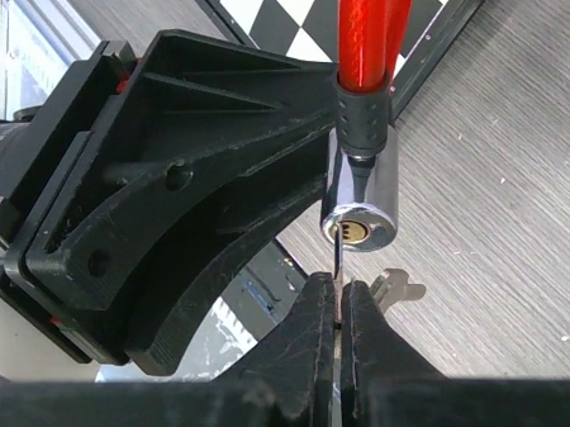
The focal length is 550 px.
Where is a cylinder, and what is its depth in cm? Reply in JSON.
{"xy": [361, 178], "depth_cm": 16.5}
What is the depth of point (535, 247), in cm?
30.3
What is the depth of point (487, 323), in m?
0.338
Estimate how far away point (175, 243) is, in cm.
19.1
